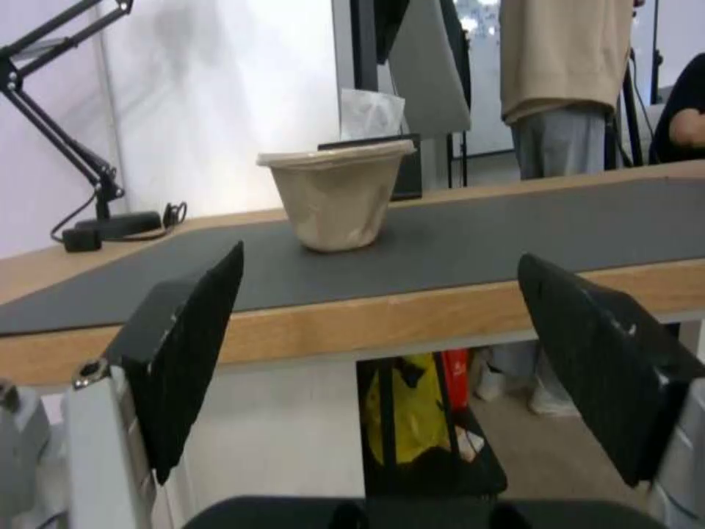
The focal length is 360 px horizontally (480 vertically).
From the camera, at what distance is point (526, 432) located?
1.388 meters

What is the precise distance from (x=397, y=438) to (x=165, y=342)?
120.5 cm

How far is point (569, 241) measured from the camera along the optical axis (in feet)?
0.911

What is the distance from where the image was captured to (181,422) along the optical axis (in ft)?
0.316

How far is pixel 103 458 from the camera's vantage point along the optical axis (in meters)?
0.066

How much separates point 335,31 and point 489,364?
4.115ft

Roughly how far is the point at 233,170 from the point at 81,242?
1.308 ft

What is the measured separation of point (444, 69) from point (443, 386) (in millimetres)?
1224

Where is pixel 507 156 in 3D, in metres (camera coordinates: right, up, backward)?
(1.263, 0.663, -2.876)

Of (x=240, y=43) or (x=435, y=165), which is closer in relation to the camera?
(x=240, y=43)

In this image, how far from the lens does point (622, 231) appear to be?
0.948 feet

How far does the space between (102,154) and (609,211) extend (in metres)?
0.986

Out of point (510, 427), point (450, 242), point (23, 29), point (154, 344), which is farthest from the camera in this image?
point (510, 427)

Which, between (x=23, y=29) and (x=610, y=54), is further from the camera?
(x=610, y=54)

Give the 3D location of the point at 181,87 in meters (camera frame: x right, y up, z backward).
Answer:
(-0.404, 0.319, -0.848)

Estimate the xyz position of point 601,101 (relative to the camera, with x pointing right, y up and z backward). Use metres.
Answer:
(0.766, 0.377, -1.082)

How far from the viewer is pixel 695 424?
0.221ft

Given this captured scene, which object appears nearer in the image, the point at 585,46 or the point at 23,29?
the point at 23,29

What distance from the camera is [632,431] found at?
0.256ft

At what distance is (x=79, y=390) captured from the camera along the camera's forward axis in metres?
0.075

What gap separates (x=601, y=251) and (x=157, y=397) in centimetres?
27.5

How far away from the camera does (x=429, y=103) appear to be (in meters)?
1.988

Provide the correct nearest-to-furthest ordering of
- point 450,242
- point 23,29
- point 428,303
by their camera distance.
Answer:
point 428,303, point 450,242, point 23,29
